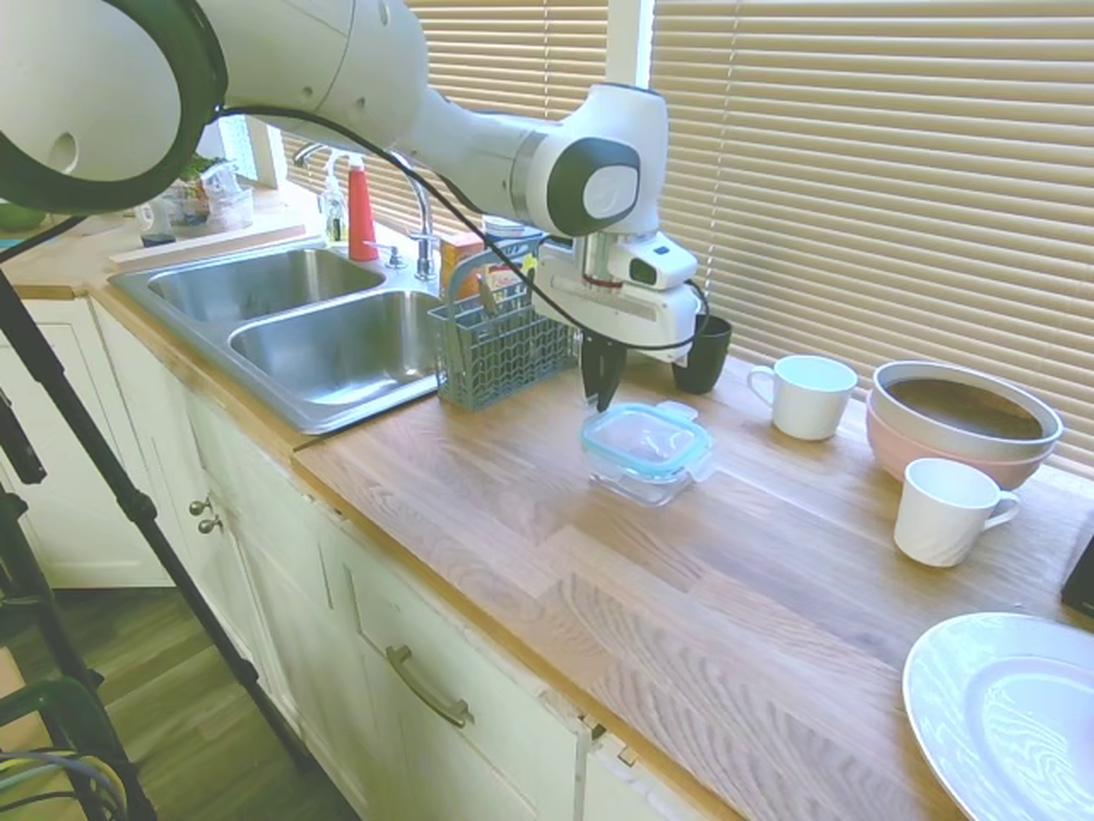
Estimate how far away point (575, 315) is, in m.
0.75
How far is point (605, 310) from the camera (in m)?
0.72
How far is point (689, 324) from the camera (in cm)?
67.6
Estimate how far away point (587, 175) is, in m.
0.55
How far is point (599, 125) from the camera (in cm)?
57.1
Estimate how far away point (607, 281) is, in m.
0.69
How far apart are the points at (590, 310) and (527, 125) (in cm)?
21.2
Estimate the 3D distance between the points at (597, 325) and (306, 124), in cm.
39.8
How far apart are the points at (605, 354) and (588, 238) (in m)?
0.14
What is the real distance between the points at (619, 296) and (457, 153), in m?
0.22
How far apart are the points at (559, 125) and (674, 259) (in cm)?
17.2
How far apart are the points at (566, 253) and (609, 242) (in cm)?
9.4
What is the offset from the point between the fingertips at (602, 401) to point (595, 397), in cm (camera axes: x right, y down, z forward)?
-0.9, -0.4, -1.0
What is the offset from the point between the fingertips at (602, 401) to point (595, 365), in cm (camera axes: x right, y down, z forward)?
-1.0, -4.1, -3.0
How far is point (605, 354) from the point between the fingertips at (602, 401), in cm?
7.0
